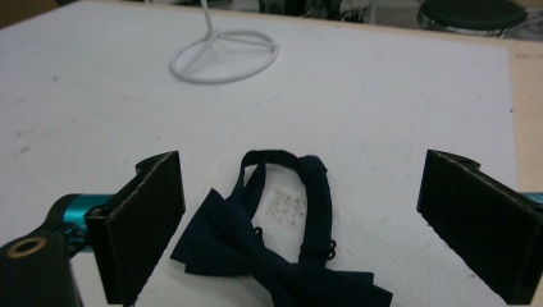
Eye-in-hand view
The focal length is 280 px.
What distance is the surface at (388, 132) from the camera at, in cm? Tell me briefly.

I'd estimate 23.1 centimeters.

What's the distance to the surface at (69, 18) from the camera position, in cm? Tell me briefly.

It's 53.9 centimeters away.

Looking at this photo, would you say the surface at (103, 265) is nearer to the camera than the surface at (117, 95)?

yes

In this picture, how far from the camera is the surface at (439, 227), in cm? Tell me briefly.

The surface at (439, 227) sits about 8.9 centimeters away.

